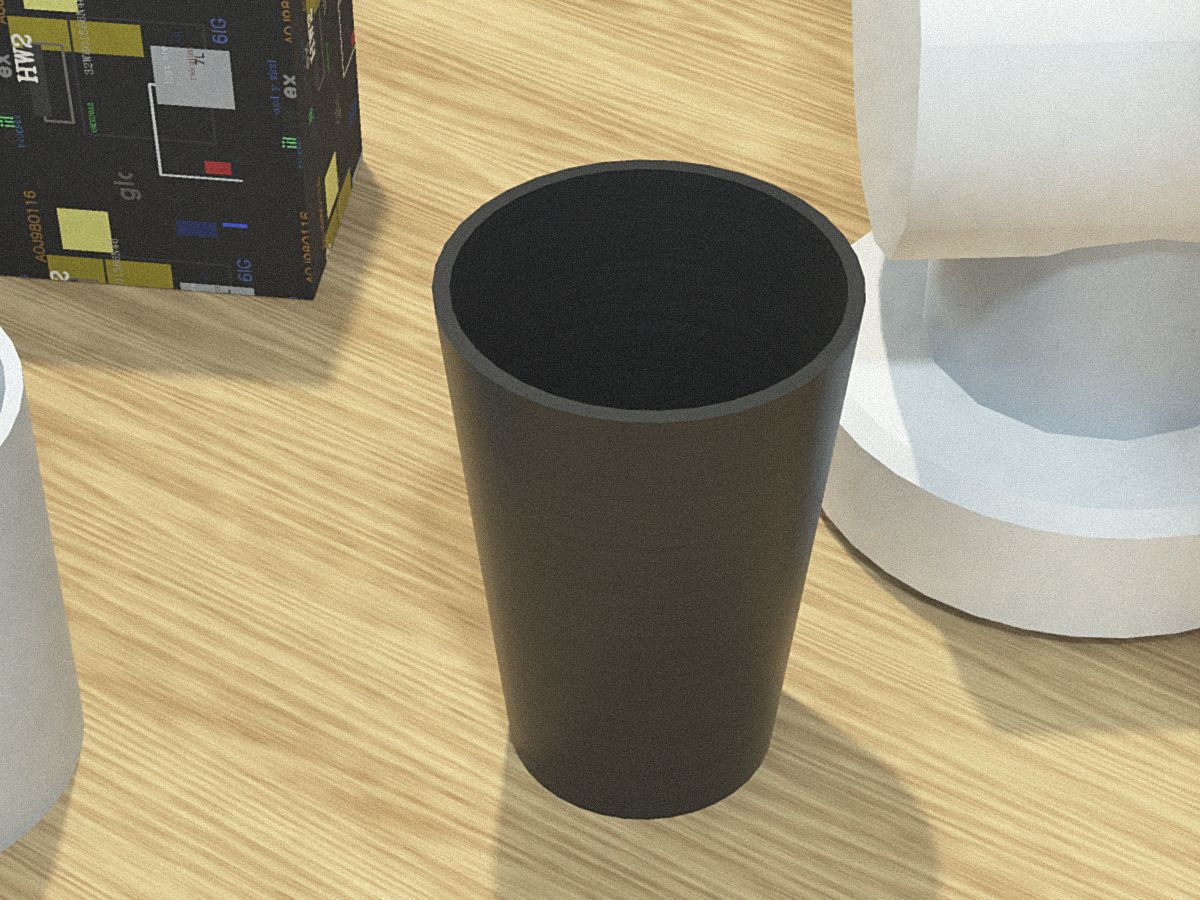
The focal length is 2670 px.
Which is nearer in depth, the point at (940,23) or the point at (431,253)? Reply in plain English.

Measured from the camera, the closer of the point at (940,23) and the point at (431,253) is the point at (940,23).

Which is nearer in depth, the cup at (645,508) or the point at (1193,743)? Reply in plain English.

Measured from the camera, the closer of the cup at (645,508) and the point at (1193,743) is the cup at (645,508).

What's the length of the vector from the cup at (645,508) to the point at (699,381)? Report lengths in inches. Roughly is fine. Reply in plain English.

The 3D distance between the cup at (645,508) and the point at (699,381) comes to 3 inches.

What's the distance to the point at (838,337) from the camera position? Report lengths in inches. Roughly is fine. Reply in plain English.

The distance between the lens and the point at (838,337) is 17 inches.

